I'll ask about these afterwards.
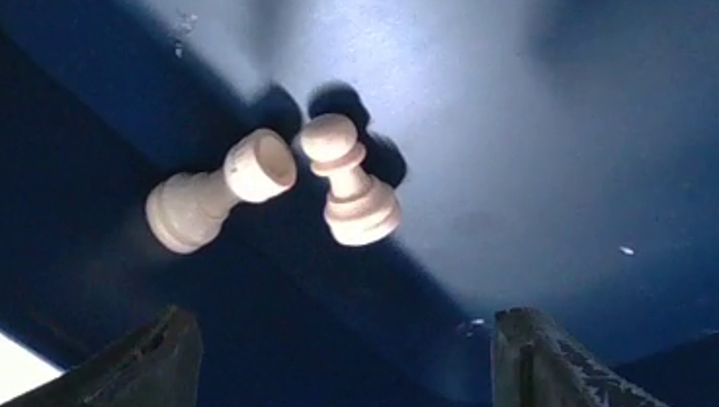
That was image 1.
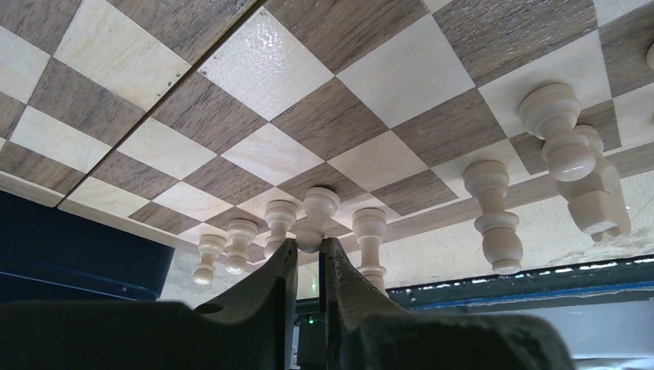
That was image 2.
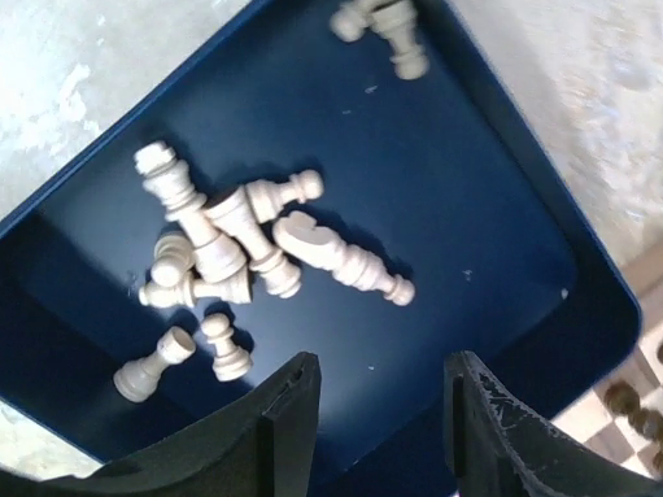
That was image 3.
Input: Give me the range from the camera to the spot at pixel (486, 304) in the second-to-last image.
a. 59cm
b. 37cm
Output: b. 37cm
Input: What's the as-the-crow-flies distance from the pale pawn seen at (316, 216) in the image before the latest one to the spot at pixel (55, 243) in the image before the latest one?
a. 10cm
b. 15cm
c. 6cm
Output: b. 15cm
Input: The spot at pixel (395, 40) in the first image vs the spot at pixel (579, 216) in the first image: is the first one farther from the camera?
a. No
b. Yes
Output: a. No
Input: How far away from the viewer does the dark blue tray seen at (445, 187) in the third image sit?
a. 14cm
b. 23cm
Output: b. 23cm
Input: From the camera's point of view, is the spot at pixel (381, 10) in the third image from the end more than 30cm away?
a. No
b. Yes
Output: a. No
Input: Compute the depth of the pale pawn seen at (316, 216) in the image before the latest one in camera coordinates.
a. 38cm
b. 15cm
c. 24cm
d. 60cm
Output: b. 15cm
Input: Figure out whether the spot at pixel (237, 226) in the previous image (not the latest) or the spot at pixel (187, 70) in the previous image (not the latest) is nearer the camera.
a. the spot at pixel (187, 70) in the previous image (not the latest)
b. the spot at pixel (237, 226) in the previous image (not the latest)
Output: a. the spot at pixel (187, 70) in the previous image (not the latest)
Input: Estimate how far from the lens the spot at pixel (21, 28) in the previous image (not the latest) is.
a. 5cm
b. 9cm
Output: b. 9cm
